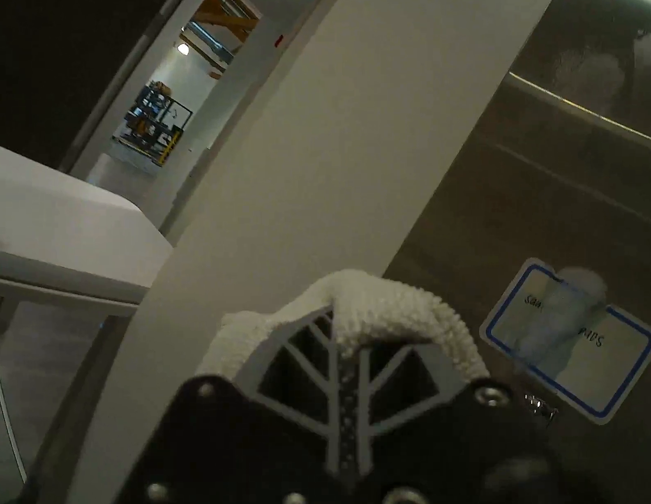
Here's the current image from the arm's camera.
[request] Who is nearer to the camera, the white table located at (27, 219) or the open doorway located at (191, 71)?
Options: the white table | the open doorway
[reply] the white table
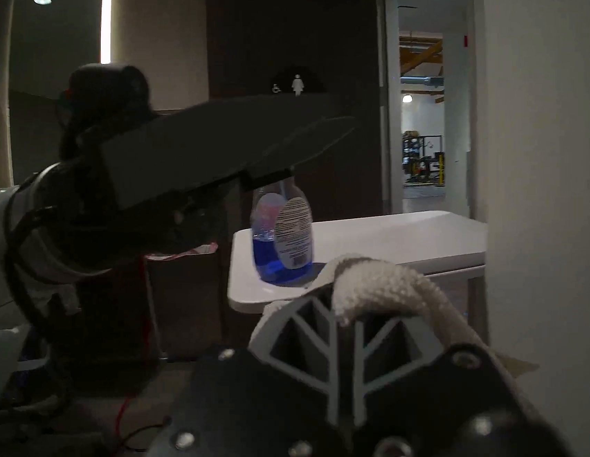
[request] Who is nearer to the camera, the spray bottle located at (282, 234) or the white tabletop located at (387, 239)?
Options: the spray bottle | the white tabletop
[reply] the spray bottle
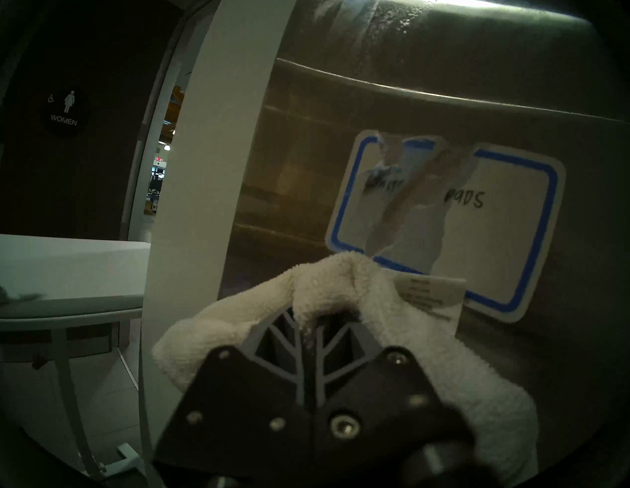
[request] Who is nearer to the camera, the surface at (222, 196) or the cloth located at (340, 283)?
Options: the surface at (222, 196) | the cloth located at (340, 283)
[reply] the cloth located at (340, 283)
